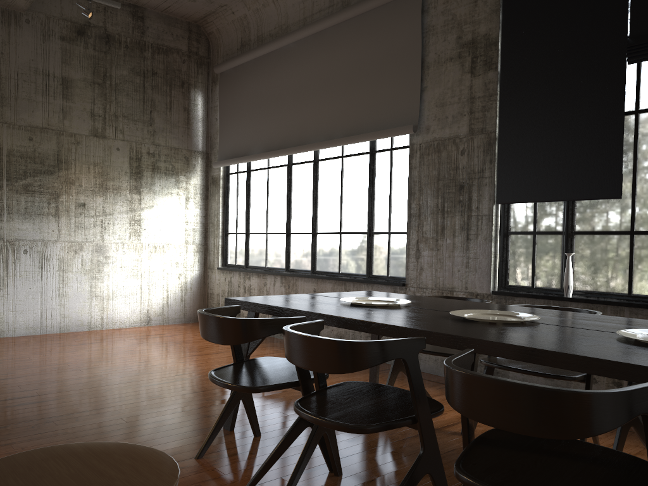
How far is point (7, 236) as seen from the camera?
8.00m

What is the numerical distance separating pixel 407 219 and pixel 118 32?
5.79 m

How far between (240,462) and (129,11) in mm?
8022

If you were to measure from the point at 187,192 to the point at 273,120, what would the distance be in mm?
2253

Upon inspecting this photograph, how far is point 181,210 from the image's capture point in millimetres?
9760

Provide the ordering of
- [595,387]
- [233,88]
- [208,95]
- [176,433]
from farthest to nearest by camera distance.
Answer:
[208,95] → [233,88] → [595,387] → [176,433]

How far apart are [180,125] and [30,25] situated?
103 inches

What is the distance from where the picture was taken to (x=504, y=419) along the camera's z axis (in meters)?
1.87

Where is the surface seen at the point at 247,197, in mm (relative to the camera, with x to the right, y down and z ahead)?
(-1274, -1049, 9293)

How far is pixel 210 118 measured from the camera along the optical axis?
10.1m

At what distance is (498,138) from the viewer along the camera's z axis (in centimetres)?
573

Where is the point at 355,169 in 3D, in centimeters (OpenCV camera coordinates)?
(41, -121, 741)

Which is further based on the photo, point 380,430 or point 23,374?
point 23,374

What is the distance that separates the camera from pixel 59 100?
8.39 meters

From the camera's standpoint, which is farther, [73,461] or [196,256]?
[196,256]

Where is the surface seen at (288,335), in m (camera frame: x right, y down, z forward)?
(-0.18, 0.37, 2.81)

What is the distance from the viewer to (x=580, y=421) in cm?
174

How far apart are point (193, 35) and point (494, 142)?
633 cm

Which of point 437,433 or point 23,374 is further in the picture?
point 23,374

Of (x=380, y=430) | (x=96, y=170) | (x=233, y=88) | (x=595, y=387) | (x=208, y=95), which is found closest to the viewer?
(x=380, y=430)

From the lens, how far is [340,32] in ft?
24.3

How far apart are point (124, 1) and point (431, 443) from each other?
29.0ft

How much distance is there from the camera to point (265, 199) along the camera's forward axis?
8.96 meters
